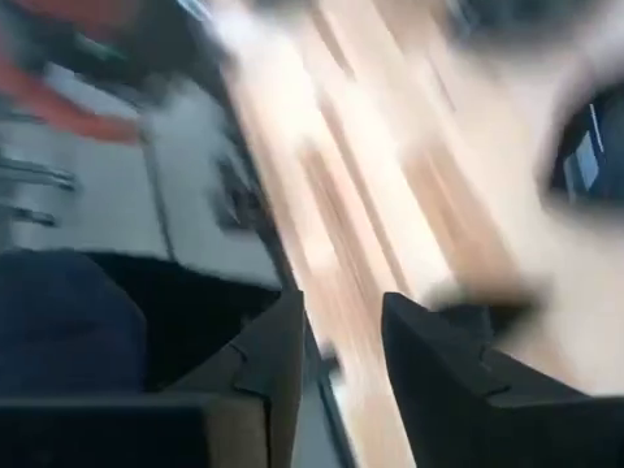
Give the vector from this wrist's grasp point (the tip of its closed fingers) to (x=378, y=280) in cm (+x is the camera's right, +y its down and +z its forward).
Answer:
(4.4, 1.7, 22.4)

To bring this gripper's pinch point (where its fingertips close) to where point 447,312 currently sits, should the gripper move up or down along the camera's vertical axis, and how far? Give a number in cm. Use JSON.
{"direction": "down", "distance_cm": 3.5}

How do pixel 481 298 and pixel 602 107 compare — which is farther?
pixel 481 298

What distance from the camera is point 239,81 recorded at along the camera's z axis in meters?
0.477

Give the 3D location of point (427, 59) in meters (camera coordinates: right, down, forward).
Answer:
(0.088, -0.133, 0.327)

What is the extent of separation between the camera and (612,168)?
8.62 inches

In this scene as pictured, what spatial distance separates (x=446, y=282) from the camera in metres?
0.298

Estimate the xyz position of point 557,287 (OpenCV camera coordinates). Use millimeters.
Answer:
(145, 32, 253)

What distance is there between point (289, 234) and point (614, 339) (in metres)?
0.255

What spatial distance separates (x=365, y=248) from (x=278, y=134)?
0.156 m

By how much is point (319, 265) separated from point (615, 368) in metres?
0.217

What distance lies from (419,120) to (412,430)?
0.912 ft

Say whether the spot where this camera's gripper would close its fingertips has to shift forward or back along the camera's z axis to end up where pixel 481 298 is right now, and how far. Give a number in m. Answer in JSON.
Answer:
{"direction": "forward", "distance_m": 0.171}

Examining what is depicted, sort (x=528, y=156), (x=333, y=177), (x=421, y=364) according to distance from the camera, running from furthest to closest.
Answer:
1. (x=333, y=177)
2. (x=528, y=156)
3. (x=421, y=364)

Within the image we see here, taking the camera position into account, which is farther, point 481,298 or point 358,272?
point 358,272

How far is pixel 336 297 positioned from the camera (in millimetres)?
360

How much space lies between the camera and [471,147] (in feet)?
0.975

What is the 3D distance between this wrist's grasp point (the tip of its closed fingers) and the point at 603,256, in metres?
0.202

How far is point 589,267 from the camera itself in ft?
0.799

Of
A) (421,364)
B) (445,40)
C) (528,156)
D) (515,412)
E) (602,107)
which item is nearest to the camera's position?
(515,412)

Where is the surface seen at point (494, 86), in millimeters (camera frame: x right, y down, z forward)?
(124, -100, 290)

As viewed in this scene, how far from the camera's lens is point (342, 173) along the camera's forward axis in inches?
14.45

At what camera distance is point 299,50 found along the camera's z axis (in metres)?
0.423

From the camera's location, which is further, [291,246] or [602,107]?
[291,246]

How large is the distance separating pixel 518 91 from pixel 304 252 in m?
0.207

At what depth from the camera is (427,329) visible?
0.083 m

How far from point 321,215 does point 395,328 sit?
285 millimetres
